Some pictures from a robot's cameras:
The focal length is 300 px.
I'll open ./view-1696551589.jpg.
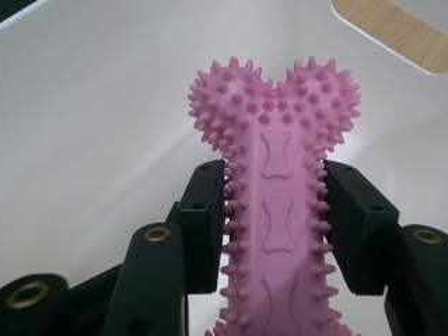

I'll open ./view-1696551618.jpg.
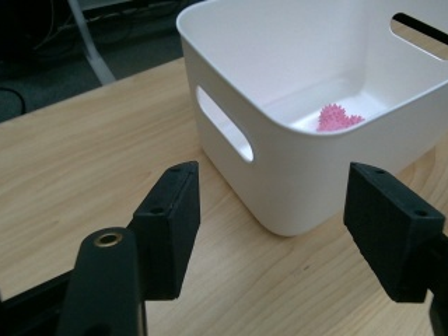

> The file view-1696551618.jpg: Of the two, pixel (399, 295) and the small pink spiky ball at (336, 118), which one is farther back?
My answer is the small pink spiky ball at (336, 118).
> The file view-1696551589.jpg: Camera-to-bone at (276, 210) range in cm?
Maybe 7.5 centimeters.
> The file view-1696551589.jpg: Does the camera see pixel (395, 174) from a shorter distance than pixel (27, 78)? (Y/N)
N
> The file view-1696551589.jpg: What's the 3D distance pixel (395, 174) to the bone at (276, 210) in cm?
It comes to 19.7 centimeters.
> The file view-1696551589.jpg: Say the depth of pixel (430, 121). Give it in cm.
Depth: 18.8 centimeters.
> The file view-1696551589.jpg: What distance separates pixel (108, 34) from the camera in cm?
About 15.2 centimeters from the camera.
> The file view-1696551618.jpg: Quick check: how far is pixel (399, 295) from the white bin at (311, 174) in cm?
12.1 centimeters or so.
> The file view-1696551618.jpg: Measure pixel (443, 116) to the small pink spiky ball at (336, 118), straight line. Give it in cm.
It comes to 10.6 centimeters.
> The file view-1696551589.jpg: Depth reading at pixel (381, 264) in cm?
6.9 centimeters.
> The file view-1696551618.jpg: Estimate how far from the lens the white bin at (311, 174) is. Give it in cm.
It's roughly 19.0 centimeters from the lens.
